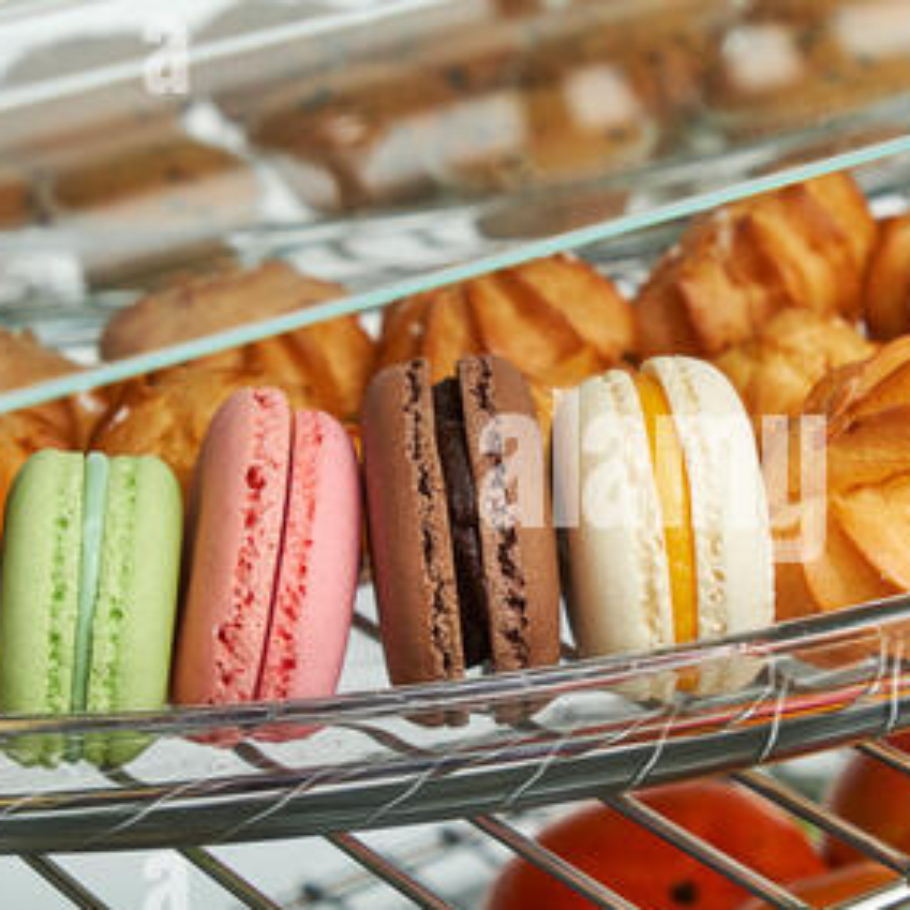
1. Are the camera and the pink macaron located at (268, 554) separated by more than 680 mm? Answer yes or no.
no
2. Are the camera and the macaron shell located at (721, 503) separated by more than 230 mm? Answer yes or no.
yes
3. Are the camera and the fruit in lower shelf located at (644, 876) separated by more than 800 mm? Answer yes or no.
no
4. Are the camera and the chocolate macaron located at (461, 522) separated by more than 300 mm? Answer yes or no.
yes
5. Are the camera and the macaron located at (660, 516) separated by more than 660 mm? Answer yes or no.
no
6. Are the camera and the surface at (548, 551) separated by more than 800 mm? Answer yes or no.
no
